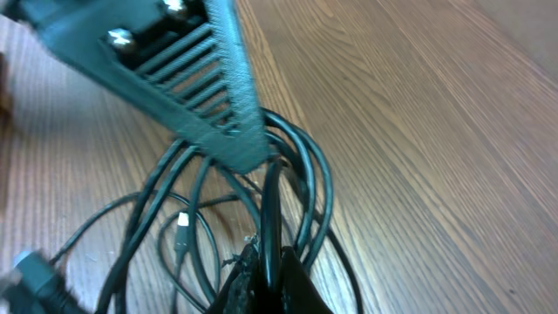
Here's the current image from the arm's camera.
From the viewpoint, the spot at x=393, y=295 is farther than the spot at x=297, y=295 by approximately 0.21 meters.
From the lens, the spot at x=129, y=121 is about 0.35 meters away.
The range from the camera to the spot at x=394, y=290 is 0.27 meters.
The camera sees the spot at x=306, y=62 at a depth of 0.41 meters.
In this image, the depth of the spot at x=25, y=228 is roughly 0.29 meters.
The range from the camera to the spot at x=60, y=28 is 0.09 meters.
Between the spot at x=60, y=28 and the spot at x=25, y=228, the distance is 0.30 meters.
